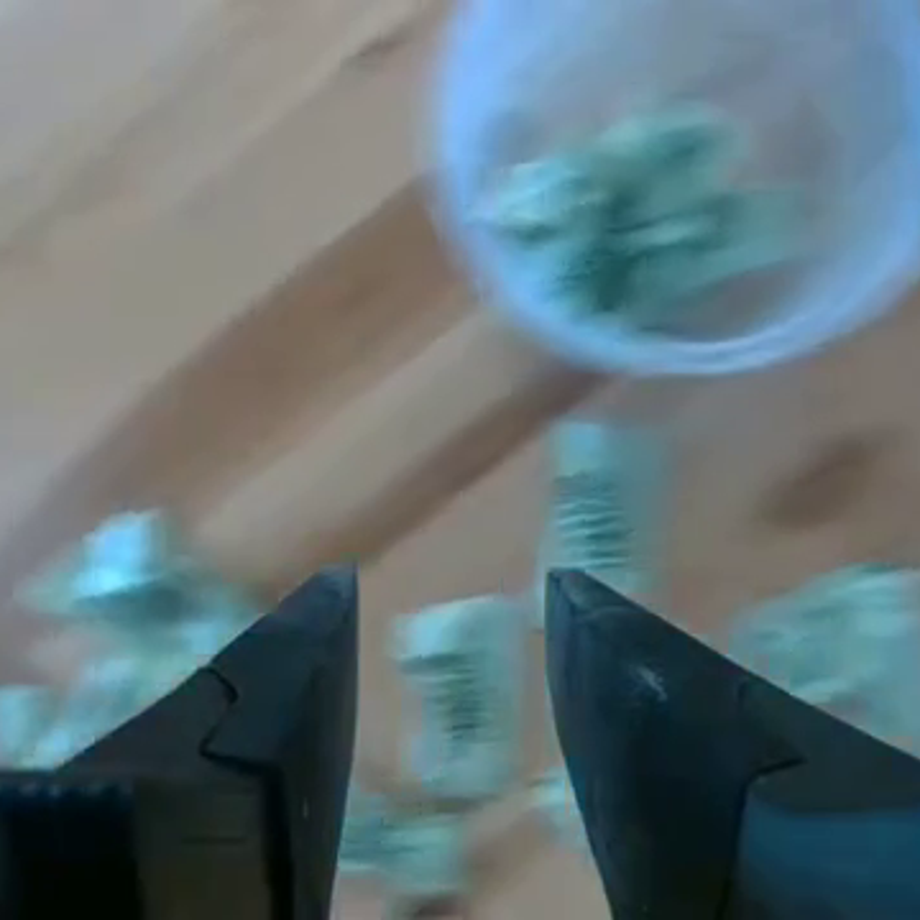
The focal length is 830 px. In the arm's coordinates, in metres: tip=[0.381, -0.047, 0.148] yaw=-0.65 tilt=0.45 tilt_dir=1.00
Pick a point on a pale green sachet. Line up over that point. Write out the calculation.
Pale green sachet: at (458, 640)
Spot straight below the gripper: (441, 578)
Gap right in the picture ≈ 0.004 m
Gap up in the picture ≈ -0.018 m
Picture right, in the arm's axes = (cos(yaw), sin(yaw)) = (cos(-0.65), sin(-0.65)) = (0.796, -0.605)
Picture up, in the arm's axes = (-sin(yaw), cos(yaw)) = (0.605, 0.796)
Move = gap right * picture right + gap up * picture up = 0.004 * (0.796, -0.605) + (-0.018) * (0.605, 0.796) = (-0.008, -0.017) m
Target = tip + move = (0.381, -0.047) + (-0.008, -0.017) = (0.373, -0.064) m
Distance to move = sqrt((-0.008)^2 + (-0.017)^2) = 0.019 m
Lined up before moving (within 0.02 m)? 0.019 < 0.02, so yes
